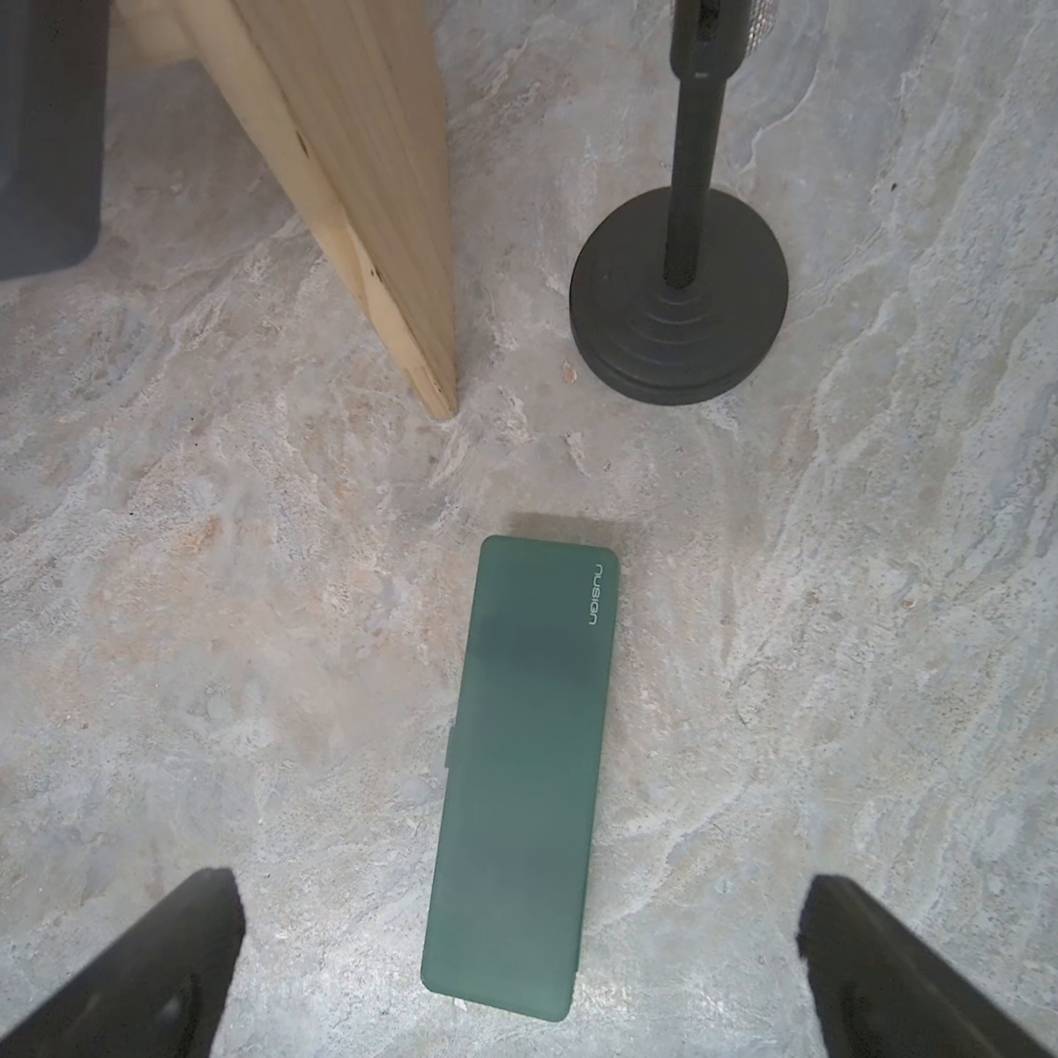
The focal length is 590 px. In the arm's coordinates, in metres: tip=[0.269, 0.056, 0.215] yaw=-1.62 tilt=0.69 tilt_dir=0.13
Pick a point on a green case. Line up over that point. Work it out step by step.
Green case: pixel (520, 778)
Where the gripper would land: (580, 769)
Offset right in the image ~ -0.029 m
Offset up in the image ~ -0.004 m
Image right, in the arm's axes = (cos(yaw), sin(yaw)) = (cos(-1.62), sin(-1.62)) = (-0.049, -0.999)
Image up, in the arm's axes = (-sin(yaw), cos(yaw)) = (0.999, -0.049)
Move = offset right * image right + offset up * image up = -0.029 * (-0.049, -0.999) + (-0.004) * (0.999, -0.049) = (-0.003, 0.029) m
Goal = tip + move = (0.269, 0.056) + (-0.003, 0.029) = (0.266, 0.085) m
Length of the move = sqrt((-0.003)**2 + 0.029**2) = 0.029 m
Lined up already (within 0.02 m)? 0.029 >= 0.02, so no
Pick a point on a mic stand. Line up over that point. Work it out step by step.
Mic stand: pixel (682, 302)
Where the gripper would land: (580, 769)
Offset right in the image ~ 0.056 m
Offset up in the image ~ 0.216 m
Image right, in the arm's axes = (cos(yaw), sin(yaw)) = (cos(-1.62), sin(-1.62)) = (-0.049, -0.999)
Image up, in the arm's axes = (-sin(yaw), cos(yaw)) = (0.999, -0.049)
Move = offset right * image right + offset up * image up = 0.056 * (-0.049, -0.999) + 0.216 * (0.999, -0.049) = (0.213, -0.067) m
Goal = tip + move = (0.269, 0.056) + (0.213, -0.067) = (0.482, -0.011) m
Length of the move = sqrt(0.213**2 + (-0.067)**2) = 0.223 m
Lined up already (within 0.02 m)? 0.223 >= 0.02, so no
